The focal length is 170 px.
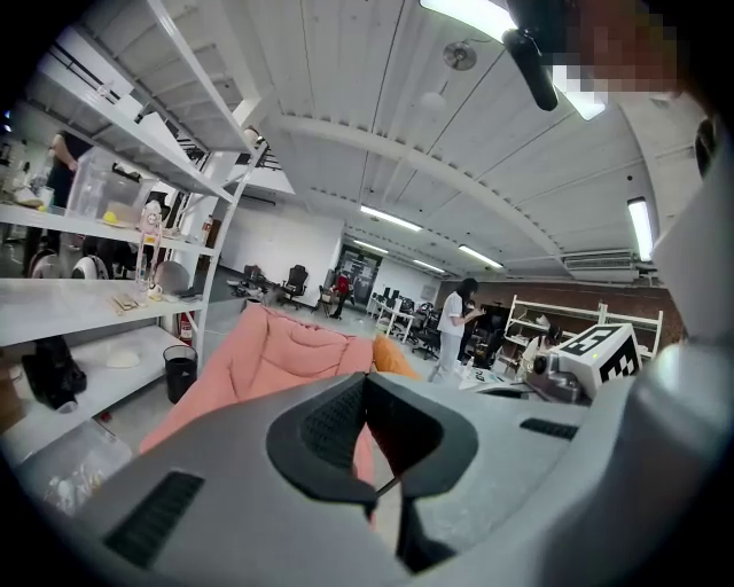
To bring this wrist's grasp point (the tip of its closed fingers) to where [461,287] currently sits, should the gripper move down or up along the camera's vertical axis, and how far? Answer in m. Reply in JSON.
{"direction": "up", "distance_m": 0.087}

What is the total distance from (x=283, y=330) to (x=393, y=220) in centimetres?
295.4

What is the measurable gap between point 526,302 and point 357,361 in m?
4.43

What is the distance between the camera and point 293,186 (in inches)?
124.06

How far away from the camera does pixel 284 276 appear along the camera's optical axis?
14.978ft

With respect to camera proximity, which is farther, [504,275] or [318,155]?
[504,275]

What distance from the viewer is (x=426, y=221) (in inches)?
141.62

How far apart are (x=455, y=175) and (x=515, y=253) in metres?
2.77

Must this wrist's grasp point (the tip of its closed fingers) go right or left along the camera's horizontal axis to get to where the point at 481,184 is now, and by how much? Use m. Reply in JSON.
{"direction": "right", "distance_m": 1.539}

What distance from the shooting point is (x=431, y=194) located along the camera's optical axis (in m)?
2.57

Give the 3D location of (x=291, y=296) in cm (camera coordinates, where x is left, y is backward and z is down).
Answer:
(196.2, -437.0, 17.0)

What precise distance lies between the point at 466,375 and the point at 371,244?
12.733 feet

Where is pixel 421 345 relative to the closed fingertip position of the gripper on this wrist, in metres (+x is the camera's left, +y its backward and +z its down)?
(-1.421, -4.127, 1.388)

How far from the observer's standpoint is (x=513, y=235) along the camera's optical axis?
2.63 m

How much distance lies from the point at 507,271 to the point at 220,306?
6.45m

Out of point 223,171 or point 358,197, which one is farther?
point 358,197

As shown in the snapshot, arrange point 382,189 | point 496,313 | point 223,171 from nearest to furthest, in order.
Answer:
point 223,171, point 382,189, point 496,313

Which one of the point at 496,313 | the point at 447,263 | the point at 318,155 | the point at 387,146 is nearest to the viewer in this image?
the point at 387,146

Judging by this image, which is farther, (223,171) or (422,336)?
(422,336)

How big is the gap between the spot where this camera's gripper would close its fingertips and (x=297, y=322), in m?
0.75

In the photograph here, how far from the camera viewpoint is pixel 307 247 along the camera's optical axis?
180.53 inches

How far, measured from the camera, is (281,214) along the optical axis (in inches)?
173.22

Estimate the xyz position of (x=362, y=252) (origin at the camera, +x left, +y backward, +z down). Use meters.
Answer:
(0.088, -4.827, -1.055)

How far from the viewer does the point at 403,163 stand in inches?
71.58

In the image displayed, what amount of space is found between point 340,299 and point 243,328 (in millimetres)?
3954

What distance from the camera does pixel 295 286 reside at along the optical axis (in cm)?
450.7

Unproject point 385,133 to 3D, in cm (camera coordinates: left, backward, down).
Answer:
(-23.4, -162.2, -184.7)
